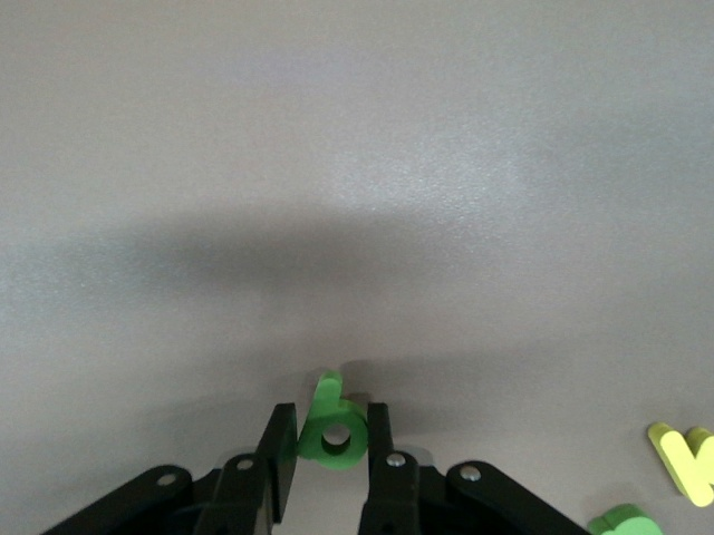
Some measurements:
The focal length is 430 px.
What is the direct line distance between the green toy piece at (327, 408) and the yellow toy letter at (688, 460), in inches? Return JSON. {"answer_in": 5.5}
